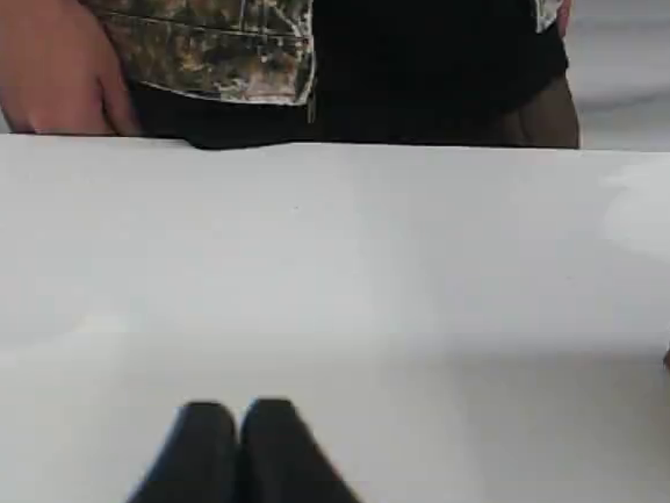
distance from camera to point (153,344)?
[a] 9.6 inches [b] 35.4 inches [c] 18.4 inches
c
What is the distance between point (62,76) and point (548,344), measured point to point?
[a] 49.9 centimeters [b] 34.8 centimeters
b
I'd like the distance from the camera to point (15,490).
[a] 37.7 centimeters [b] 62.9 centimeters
a
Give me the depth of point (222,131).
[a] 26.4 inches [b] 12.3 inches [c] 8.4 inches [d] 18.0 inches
a
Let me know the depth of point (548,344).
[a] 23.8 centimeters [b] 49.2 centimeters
b
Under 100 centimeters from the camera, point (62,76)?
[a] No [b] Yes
b
